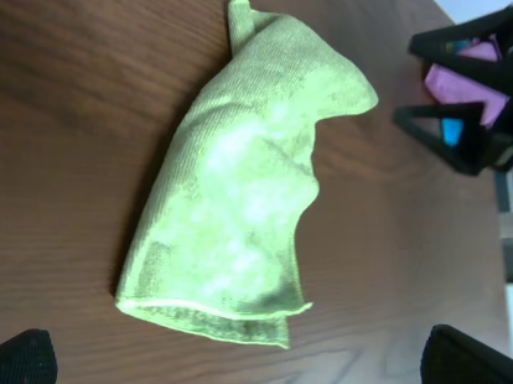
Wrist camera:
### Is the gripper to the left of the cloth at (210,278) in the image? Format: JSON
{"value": false}

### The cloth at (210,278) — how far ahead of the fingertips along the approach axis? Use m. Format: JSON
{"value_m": 0.144}

